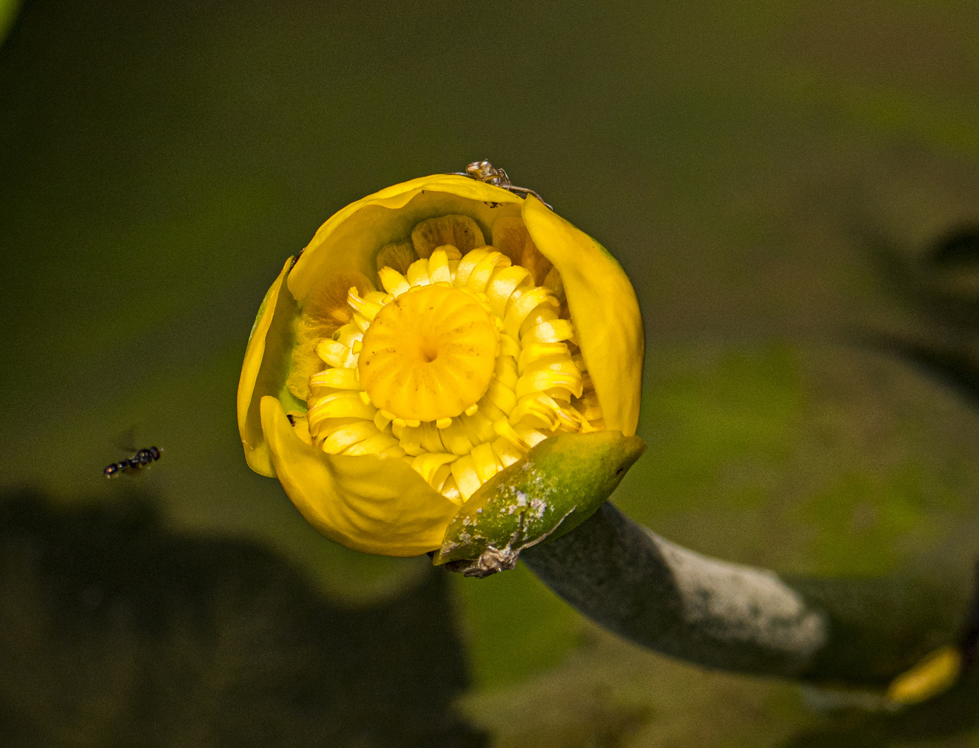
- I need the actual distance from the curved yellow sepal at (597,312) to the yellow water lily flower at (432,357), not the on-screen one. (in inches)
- Measured in 3D, the distance from the curved yellow sepal at (597,312) to the yellow water lily flower at (432,357) is 0.6 inches.
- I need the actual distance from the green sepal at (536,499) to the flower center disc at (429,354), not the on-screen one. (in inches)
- Measured in 3D, the distance from the green sepal at (536,499) to the flower center disc at (429,354) is 0.7 inches.
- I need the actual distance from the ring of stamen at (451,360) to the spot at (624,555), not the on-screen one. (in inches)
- Measured in 3D, the distance from the ring of stamen at (451,360) to the spot at (624,555) is 1.2 inches.
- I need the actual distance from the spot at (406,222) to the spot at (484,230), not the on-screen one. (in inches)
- Measured in 3D, the distance from the spot at (406,222) to the spot at (484,230) is 0.3 inches.
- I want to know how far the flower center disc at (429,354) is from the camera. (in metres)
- Seen from the camera, the flower center disc at (429,354) lies at a depth of 0.105 metres.
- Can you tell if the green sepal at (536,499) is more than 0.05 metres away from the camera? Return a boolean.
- true
